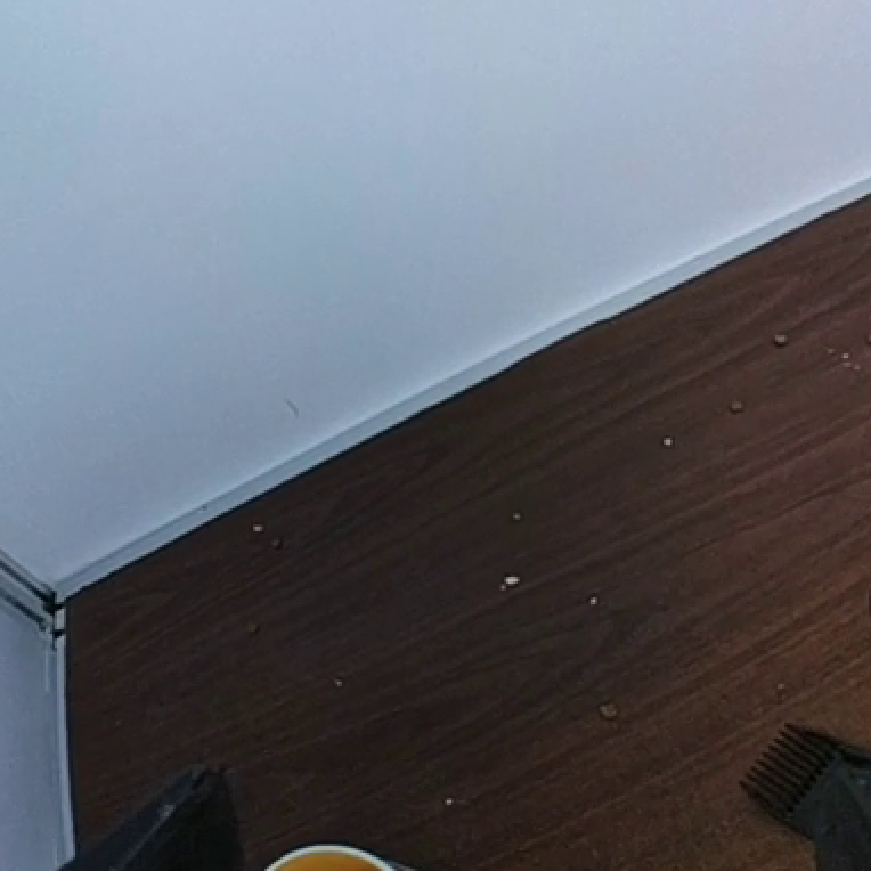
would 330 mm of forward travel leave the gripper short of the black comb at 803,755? no
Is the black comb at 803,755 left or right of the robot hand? The answer is right.
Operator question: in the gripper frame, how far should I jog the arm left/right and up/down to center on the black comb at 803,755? You'd move 139 mm right and 210 mm down.
